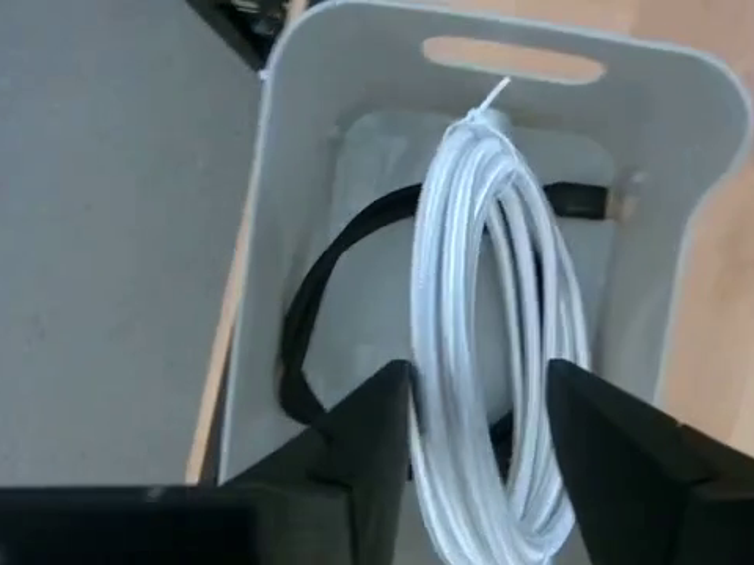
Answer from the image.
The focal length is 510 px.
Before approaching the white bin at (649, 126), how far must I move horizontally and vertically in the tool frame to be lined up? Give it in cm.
right by 6.9 cm, then up by 4.8 cm
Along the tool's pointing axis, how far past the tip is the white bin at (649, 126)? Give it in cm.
9.5 cm
